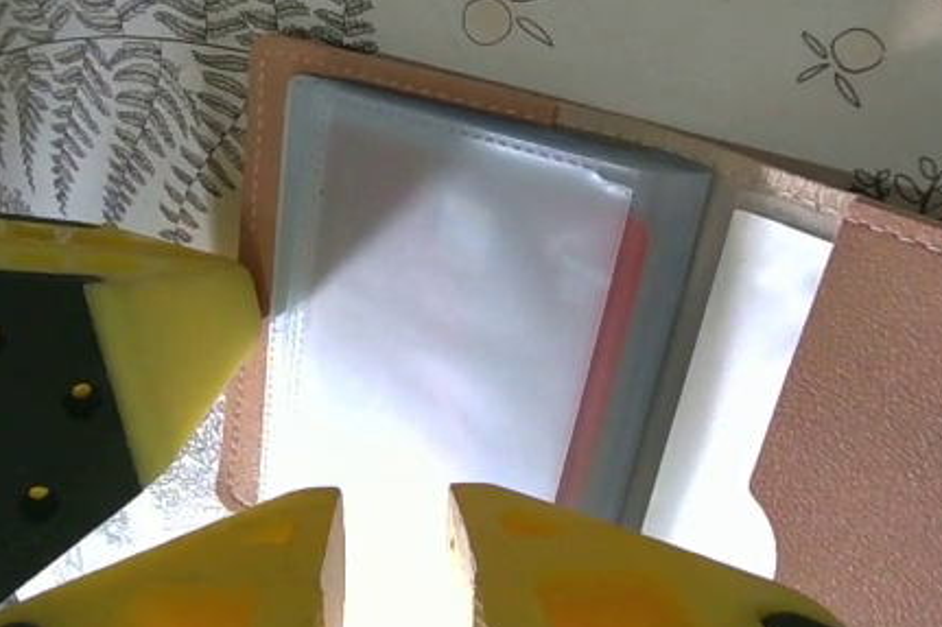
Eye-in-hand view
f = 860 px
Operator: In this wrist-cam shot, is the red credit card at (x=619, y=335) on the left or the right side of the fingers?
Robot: right
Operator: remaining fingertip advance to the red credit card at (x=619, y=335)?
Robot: 3.0 cm
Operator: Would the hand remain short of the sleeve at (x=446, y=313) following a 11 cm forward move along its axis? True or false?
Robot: false
